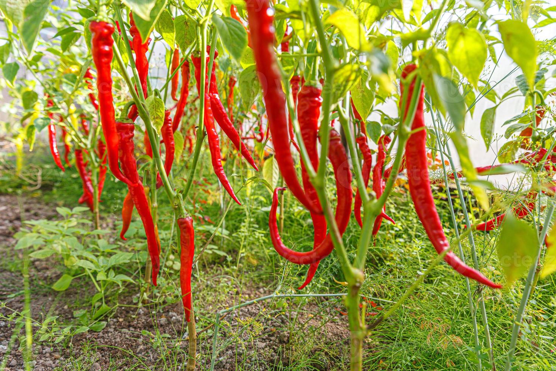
Input: Planning a pinch grasp: is the curved chili pepper located at (424,186) narrower than the 3.6cm finger gap? Answer yes or no.
Output: yes
Input: What's the distance to the green leaf located at (469,169) from the camera position in centimetres?
Output: The green leaf located at (469,169) appears at a camera distance of 28.6cm.
Input: Find the distance between the curved chili pepper located at (424,186) and the camera. [centimetres]
Output: The depth at the curved chili pepper located at (424,186) is 38.0cm.
